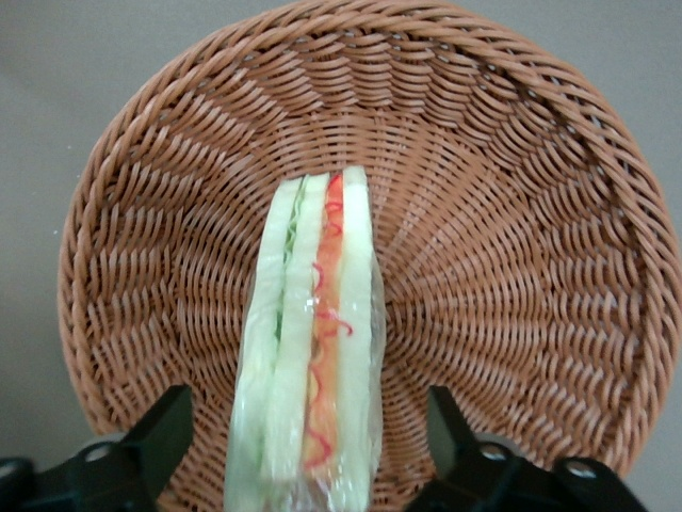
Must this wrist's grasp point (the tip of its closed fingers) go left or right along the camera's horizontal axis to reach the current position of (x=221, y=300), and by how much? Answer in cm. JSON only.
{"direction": "left", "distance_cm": 6.0}

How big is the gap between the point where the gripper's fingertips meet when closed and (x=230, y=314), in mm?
99

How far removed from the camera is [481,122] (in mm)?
202

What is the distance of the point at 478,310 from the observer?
0.226 metres

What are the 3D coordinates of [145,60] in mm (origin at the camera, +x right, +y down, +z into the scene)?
(-113, -115, 234)

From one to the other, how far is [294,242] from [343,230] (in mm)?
21

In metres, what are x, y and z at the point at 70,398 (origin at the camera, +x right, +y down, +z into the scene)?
(-0.182, 0.091, 0.273)

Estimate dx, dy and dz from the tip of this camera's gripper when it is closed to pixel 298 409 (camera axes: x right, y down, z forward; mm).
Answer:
(-3, -2, -24)

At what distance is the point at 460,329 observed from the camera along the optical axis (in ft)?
0.763

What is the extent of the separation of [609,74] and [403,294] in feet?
0.528

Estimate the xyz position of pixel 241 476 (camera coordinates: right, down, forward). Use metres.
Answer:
(-0.034, 0.072, 0.137)

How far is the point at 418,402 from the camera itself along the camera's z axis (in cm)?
24.2

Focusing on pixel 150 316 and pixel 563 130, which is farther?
pixel 150 316

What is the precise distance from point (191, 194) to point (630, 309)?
0.749ft

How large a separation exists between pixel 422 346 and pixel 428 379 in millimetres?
21

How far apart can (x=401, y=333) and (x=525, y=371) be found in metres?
0.074

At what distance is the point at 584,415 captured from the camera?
0.206m

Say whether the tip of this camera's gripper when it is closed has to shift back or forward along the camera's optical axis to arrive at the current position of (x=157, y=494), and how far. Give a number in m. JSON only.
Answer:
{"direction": "back", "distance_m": 0.043}

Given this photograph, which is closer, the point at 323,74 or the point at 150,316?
the point at 323,74

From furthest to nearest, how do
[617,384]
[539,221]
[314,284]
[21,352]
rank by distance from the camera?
[21,352]
[539,221]
[617,384]
[314,284]

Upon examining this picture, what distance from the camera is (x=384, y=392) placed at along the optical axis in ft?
0.796

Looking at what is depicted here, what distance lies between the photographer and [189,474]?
0.762 feet

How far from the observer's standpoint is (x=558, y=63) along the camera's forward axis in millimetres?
168

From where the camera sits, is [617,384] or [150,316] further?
[150,316]

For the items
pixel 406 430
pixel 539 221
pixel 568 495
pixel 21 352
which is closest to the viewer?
pixel 568 495

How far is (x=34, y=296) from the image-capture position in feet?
0.863

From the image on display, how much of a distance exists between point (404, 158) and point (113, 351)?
0.187 metres
